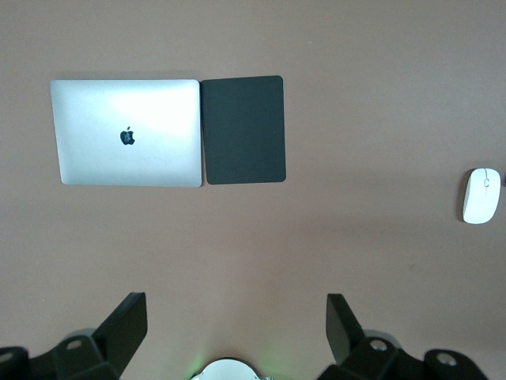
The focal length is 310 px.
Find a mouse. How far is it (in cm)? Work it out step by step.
Location: (484, 185)
Edge pixels: (476, 223), (487, 168)
Apparent size = √((487 - 476)² + (223 - 168)²) = 56 px
Real size ≈ 11.2 cm
Depth = focal length · real size / apparent size = 310 · 11.2 / 56 = 62.0 cm
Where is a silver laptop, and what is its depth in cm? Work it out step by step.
Location: (127, 132)
Edge pixels: (56, 133), (200, 133)
Apparent size = 200 - 56 = 144 px
Real size ≈ 30.3 cm
Depth = focal length · real size / apparent size = 310 · 30.3 / 144 = 65.2 cm
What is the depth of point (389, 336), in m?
0.689
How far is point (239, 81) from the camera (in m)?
0.596
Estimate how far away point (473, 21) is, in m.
0.557
